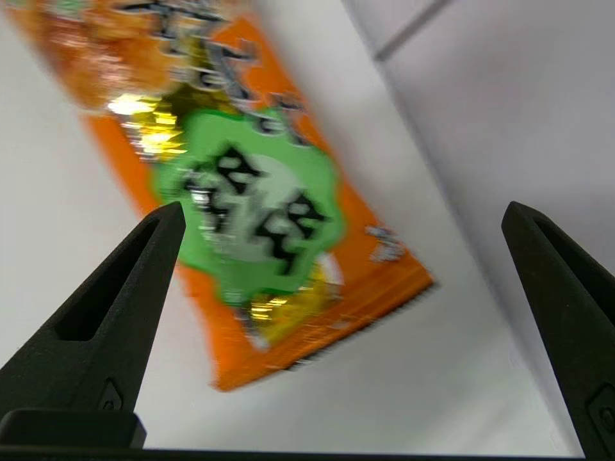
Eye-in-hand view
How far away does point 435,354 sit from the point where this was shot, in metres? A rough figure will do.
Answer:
0.32
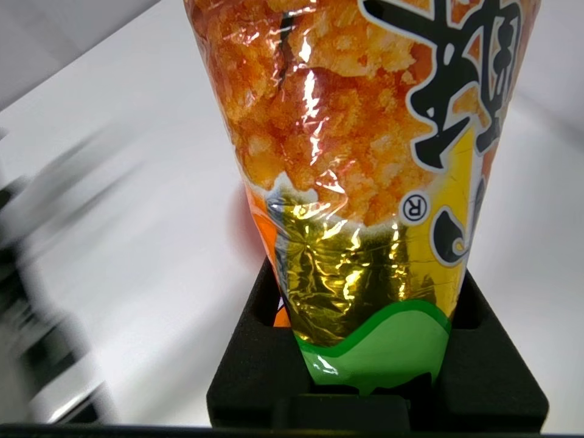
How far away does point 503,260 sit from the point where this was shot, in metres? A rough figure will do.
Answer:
0.41
